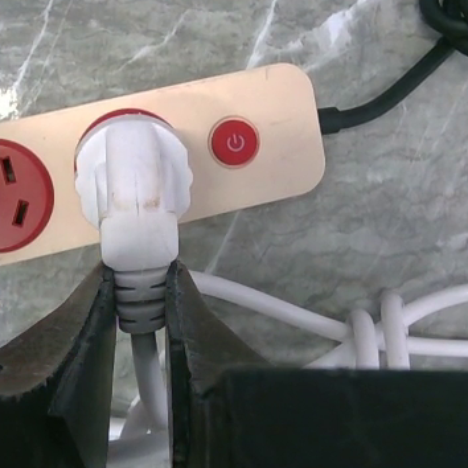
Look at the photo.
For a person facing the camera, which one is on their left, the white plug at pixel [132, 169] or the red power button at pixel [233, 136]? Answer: The red power button.
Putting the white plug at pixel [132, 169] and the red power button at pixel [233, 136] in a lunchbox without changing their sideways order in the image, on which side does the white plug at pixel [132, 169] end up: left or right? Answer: Left.
